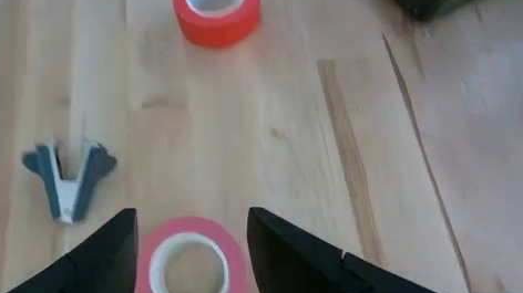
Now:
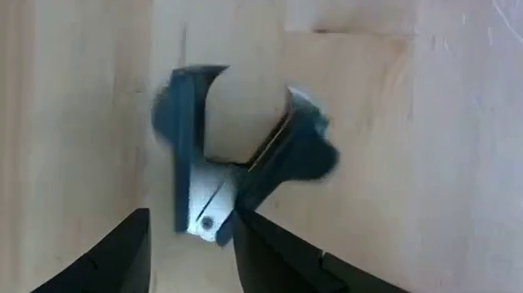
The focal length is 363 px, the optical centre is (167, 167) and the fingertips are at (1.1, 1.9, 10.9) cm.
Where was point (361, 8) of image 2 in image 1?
[164, 93]
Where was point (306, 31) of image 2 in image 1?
[139, 108]
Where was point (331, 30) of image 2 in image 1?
[150, 106]
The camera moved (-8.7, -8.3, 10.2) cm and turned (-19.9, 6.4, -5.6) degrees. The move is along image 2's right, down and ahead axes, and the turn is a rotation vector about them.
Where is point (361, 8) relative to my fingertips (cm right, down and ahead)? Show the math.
In image 1: (164, 93)
Lens distortion: small
Without the rotation = (164, 93) rotated by (19.9, -6.4, 5.6) degrees = (135, -58)
Parallax in x = 135 − 361 = -226 px
Pixels from centre = 135 − 167 = -32 px
Depth = (focal length × move right − pixels from centre × move ahead) ÷ parallax = (363 × (-8.7) − (-32) × 10.2) ÷ (-226) = (-3158.1 − (-326.4)) ÷ (-226) = -2831.7 ÷ (-226) = 12.5 cm
Right of the camera ≈ 6.8 cm
Down from the camera ≈ -5.6 cm
From the fingertips = (right, down, depth) − fingertips = (6.8, -5.6, 12.5) − (1.1, 1.9, 10.9) = (5.7, -7.5, 1.6) cm
Between the fingers? no
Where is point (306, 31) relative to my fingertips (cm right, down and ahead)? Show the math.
In image 1: (139, 108)
Lens distortion: small
Without the rotation = (139, 108) rotated by (19.9, -6.4, 5.6) degrees = (104, -43)
Parallax in x = 104 − 306 = -202 px
Pixels from centre = 104 − 167 = -63 px
Depth = (focal length × move right − pixels from centre × move ahead) ÷ parallax = (363 × (-8.7) − (-63) × 10.2) ÷ (-202) = (-3158.1 − (-642.6)) ÷ (-202) = -2515.5 ÷ (-202) = 12.5 cm
Right of the camera = (x − centre x) × depth ÷ focal length = (306 − 167) × 12.5 ÷ 363 = 4.8 cm
Down from the camera = (y − centre y) × depth ÷ focal length = (31 − 167) × 12.5 ÷ 363 = -4.7 cm
From the fingertips = (right, down, depth) − fingertips = (4.8, -4.7, 12.5) − (1.1, 1.9, 10.9) = (3.7, -6.6, 1.6) cm
Between the fingers? no
